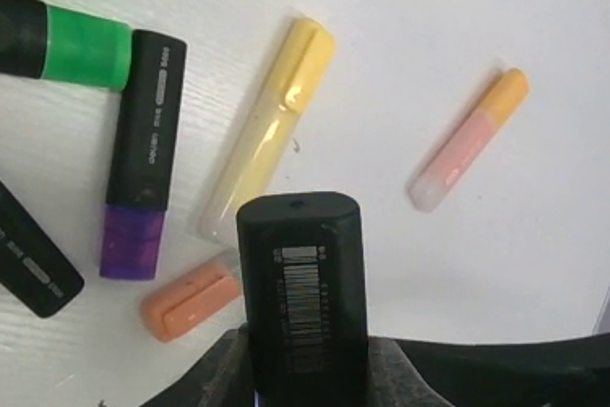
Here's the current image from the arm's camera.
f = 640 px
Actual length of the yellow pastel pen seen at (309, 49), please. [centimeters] approximately 11.6 centimeters
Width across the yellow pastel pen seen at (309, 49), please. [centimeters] approximately 2.2 centimeters
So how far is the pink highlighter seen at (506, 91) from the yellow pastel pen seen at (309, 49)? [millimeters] approximately 172 millimeters
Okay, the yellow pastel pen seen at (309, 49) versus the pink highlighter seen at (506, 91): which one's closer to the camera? the yellow pastel pen
